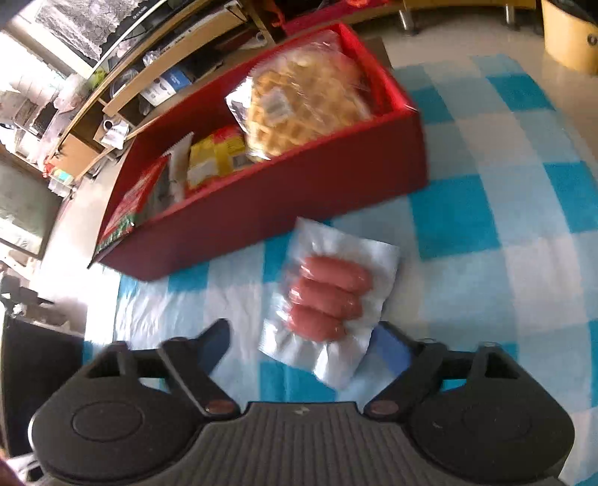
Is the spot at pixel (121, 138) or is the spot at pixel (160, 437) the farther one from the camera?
spot at pixel (121, 138)
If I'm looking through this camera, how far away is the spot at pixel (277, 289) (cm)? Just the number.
19.4
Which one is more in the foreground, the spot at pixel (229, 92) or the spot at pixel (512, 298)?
spot at pixel (512, 298)
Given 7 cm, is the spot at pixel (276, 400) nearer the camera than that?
No.
